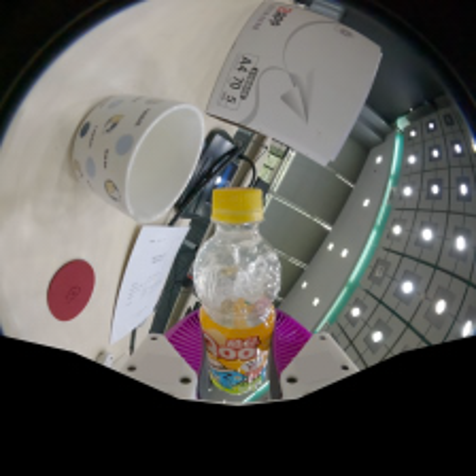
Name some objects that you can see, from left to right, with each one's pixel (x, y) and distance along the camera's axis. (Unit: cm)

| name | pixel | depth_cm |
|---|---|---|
| white paper cup | [139, 154] | 15.9 |
| white paper sheet | [156, 249] | 33.7 |
| black cable | [232, 154] | 38.4 |

